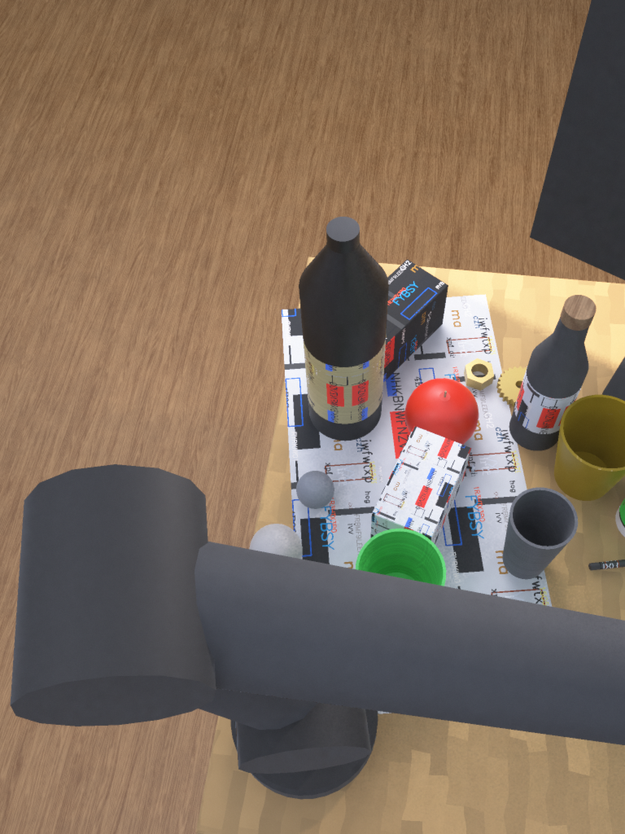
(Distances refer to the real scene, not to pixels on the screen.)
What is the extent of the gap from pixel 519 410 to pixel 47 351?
1.412 meters

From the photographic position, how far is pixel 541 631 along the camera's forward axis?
0.533 meters

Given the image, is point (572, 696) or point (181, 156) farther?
point (181, 156)

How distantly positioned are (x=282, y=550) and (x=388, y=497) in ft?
0.404

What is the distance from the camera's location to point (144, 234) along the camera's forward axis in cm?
222.8

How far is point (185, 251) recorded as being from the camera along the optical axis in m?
2.193

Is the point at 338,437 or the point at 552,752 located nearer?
the point at 552,752

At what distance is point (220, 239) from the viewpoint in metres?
2.210

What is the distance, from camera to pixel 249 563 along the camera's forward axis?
1.606 feet

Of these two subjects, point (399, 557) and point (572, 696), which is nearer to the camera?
point (572, 696)

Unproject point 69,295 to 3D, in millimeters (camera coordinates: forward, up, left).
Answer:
(2133, 307, 614)

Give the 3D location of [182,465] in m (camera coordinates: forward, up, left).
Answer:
(1.871, -0.107, 0.288)

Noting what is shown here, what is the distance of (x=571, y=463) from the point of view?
885 mm

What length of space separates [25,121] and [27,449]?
1113 mm

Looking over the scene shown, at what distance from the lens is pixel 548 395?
884 mm

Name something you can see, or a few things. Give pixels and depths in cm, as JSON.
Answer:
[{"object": "cup", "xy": [594, 444], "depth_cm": 96.2}, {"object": "ball", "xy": [315, 489], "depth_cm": 92.5}]

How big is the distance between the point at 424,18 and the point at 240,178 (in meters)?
0.874

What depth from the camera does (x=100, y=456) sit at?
6.205ft
